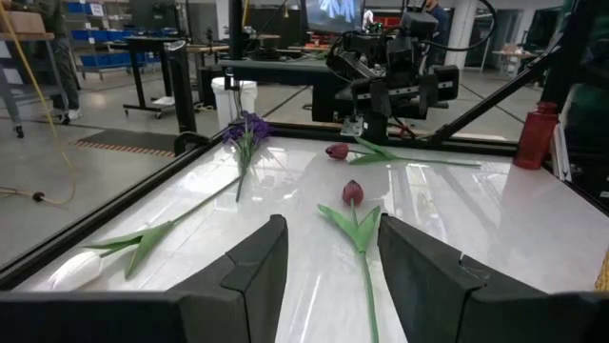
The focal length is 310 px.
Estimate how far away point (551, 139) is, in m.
0.63
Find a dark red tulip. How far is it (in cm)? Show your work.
Location: (354, 193)
Edge pixels: (344, 186), (361, 203)
Apparent size = √((361 - 344)² + (203 - 186)²) = 24 px
Actual size ≈ 3.7 cm
Distance from the camera = focal length · actual size / apparent size = 310 · 3.7 / 24 = 47.8 cm
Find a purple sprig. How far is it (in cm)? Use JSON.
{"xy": [245, 129], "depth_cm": 72.8}
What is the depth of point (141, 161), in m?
2.75
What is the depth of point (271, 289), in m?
0.08
